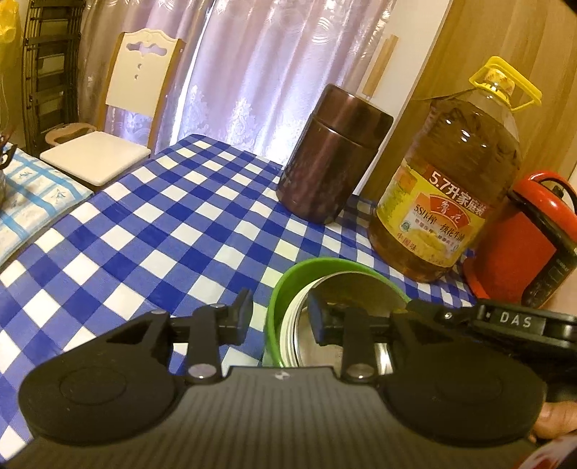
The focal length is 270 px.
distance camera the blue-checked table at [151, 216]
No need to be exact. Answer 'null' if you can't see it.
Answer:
~28 centimetres
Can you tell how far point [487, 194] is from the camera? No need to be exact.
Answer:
~28 centimetres
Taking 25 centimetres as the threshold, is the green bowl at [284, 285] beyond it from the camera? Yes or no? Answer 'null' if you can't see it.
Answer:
No
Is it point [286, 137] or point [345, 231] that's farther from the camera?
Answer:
Point [286, 137]
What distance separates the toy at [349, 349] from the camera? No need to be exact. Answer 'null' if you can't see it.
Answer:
null
